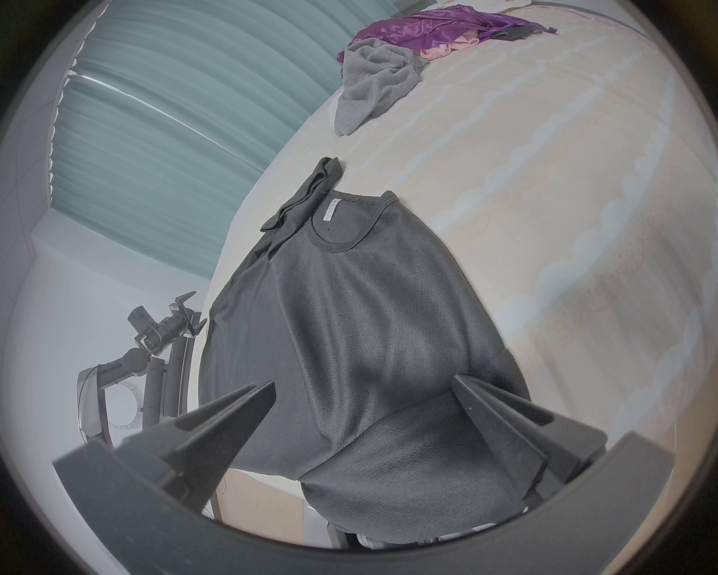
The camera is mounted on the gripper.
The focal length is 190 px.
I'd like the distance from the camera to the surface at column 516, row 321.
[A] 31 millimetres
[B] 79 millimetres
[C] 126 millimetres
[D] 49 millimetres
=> [B]
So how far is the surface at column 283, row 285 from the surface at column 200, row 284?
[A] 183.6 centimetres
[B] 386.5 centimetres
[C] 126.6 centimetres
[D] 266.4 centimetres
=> [D]
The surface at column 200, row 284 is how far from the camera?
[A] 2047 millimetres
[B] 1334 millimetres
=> [A]
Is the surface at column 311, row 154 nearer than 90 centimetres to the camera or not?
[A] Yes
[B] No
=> [A]
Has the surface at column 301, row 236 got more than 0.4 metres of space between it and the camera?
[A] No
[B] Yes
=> [A]
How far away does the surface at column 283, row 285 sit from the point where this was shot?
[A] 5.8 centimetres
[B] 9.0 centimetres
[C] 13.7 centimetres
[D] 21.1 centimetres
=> [D]
